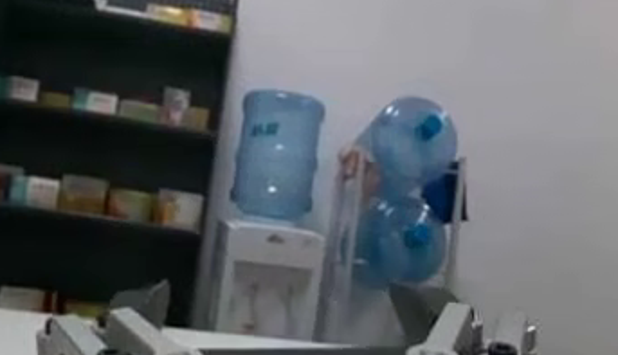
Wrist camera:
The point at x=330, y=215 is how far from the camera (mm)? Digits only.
2183
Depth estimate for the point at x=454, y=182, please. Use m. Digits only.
1.943
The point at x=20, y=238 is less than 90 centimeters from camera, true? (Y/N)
N
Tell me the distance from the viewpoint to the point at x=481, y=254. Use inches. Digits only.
91.9
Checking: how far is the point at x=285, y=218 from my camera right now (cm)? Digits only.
188.3
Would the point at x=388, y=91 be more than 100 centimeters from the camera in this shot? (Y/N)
Y
